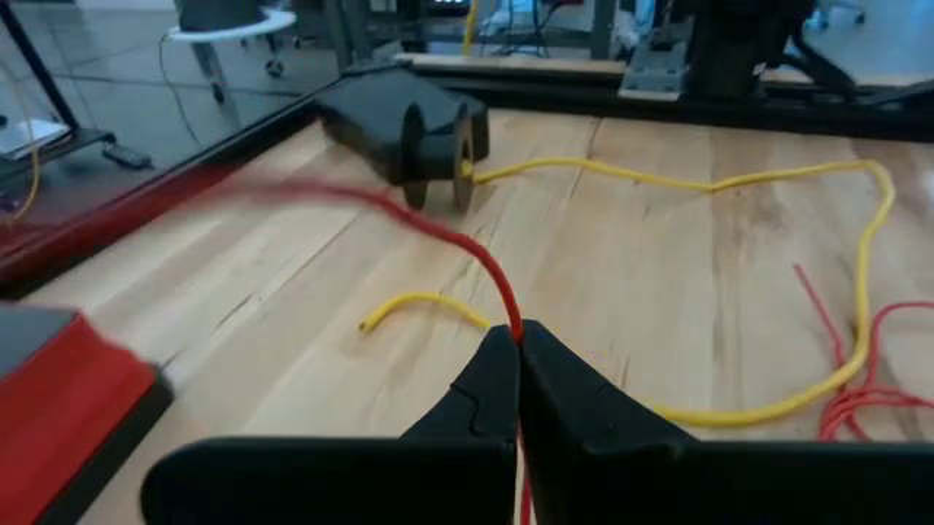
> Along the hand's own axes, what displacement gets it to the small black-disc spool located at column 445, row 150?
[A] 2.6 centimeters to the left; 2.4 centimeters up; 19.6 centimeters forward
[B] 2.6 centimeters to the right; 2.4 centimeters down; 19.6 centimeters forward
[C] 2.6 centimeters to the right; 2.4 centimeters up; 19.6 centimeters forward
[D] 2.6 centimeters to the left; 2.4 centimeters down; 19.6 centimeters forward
[A]
